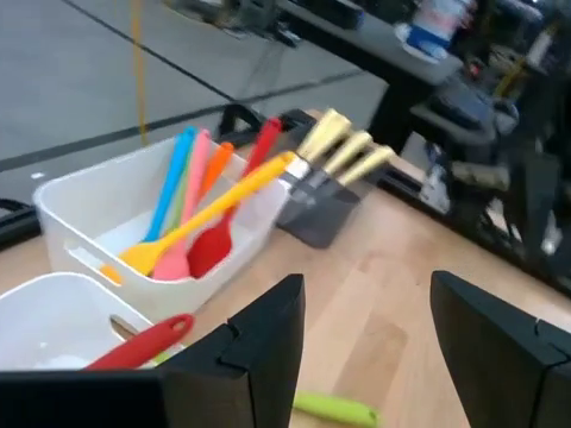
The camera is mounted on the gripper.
After a vertical cut through the gripper's center, which piece, right or left, should I keep to hold on to the red spatula at pixel (213,244)?
[A] right
[B] left

B

Compared with the spot now at the image centre, does the yellow spatula at pixel (142,255) slip out of the picture earlier or later when the camera turns right?
[A] later
[B] earlier

B

